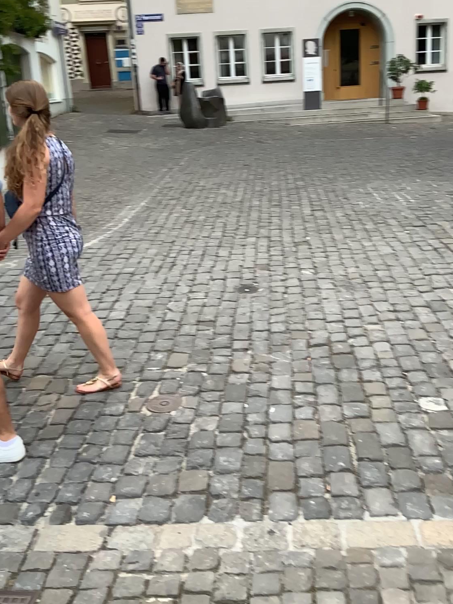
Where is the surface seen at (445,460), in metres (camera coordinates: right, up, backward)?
(0.96, -0.69, -2.85)

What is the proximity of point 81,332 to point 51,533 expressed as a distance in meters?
1.20

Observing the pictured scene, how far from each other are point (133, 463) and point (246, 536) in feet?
2.31

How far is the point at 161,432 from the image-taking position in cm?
319

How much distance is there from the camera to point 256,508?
2629mm

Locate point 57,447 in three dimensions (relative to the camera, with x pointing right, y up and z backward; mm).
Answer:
(-784, -676, -3108)

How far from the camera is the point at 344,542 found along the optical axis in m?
2.42

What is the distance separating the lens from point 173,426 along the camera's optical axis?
324 centimetres

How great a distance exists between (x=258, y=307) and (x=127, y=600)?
8.80ft

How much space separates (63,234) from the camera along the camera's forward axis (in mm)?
3348

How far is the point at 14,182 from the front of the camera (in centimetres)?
301

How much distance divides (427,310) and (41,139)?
274 centimetres

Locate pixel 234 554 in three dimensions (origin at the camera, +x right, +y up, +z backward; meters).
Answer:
(0.03, -0.91, -2.40)

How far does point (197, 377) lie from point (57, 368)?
0.86 meters

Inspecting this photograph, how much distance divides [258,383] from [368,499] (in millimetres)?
1097

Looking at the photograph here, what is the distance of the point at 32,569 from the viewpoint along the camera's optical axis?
2372 mm

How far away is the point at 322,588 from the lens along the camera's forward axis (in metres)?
2.22

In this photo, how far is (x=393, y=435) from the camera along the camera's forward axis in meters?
3.05
